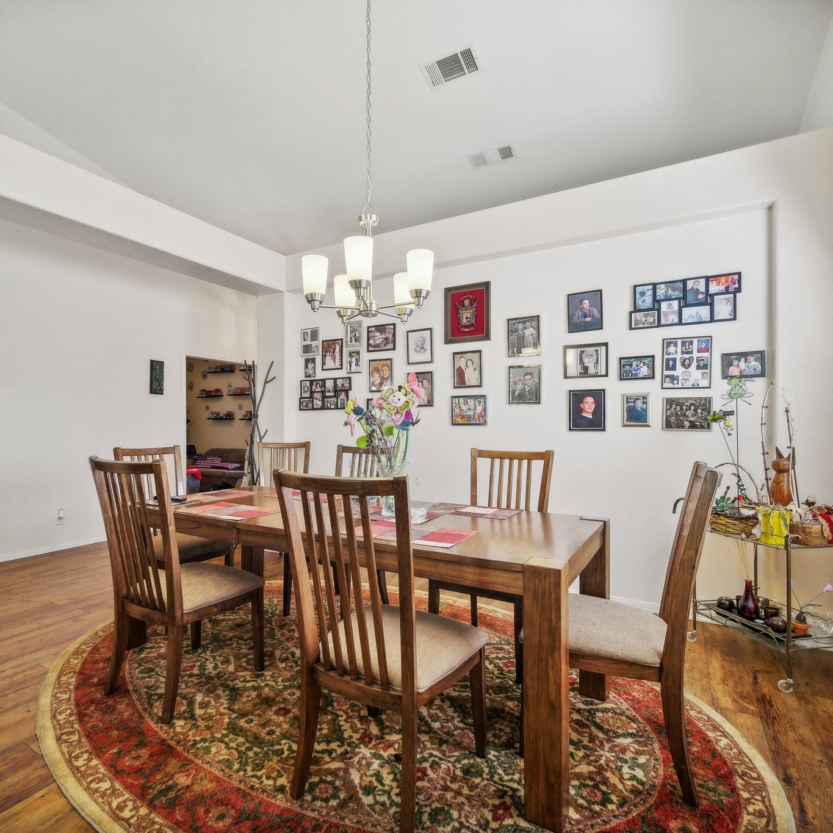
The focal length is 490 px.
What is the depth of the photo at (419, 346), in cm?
387.0
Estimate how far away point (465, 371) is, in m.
3.741
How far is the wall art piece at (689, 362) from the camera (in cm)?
298.1
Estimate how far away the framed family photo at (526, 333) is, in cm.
352.7
